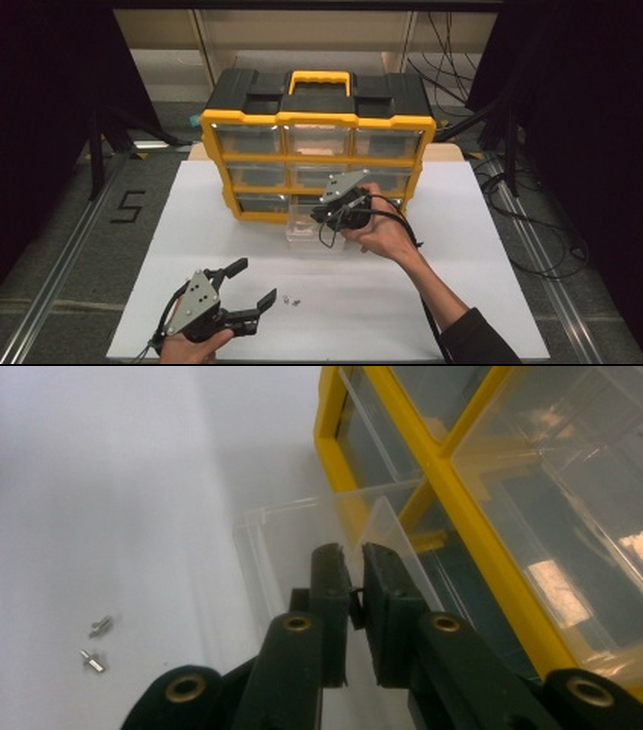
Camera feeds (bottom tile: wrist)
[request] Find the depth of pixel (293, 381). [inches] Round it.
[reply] 15 in
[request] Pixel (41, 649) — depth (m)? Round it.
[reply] 0.20 m
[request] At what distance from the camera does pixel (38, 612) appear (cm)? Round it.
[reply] 21 cm
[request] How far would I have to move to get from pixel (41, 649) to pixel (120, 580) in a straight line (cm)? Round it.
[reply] 6 cm
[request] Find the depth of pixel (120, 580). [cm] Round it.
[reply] 23 cm
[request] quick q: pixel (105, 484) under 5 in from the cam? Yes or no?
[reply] no
